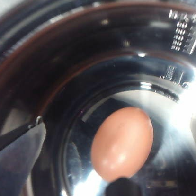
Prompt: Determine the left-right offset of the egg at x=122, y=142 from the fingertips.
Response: Just about 0.2 centimetres right.

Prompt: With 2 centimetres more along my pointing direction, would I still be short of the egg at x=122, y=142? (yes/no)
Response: no

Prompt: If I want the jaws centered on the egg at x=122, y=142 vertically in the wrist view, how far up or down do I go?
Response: About 2.0 centimetres down.

